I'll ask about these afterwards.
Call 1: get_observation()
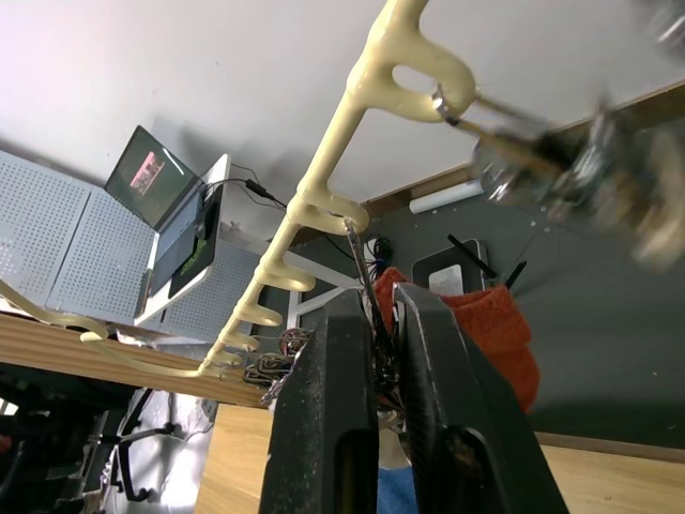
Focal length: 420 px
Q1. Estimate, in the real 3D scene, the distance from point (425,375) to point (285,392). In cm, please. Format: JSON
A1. {"value_cm": 2.3}

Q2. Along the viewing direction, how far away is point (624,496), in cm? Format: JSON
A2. {"value_cm": 23.9}

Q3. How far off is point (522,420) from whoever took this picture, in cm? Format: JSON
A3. {"value_cm": 6.5}

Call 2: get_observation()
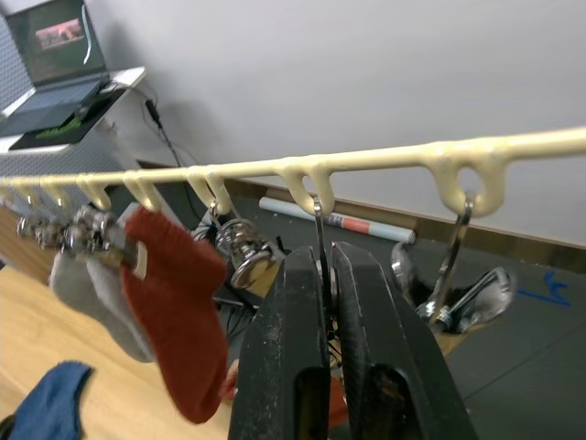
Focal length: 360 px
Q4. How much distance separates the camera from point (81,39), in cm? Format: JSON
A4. {"value_cm": 103.4}

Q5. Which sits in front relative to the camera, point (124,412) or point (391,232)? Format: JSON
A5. {"value": "point (124,412)"}

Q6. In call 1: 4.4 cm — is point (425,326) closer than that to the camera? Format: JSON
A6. {"value": false}

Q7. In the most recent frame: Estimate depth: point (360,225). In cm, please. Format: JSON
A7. {"value_cm": 110.9}

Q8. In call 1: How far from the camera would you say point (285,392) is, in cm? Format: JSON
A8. {"value_cm": 7.0}

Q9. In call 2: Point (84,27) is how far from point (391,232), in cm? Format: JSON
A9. {"value_cm": 107.5}

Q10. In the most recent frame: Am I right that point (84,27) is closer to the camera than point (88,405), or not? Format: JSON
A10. {"value": false}

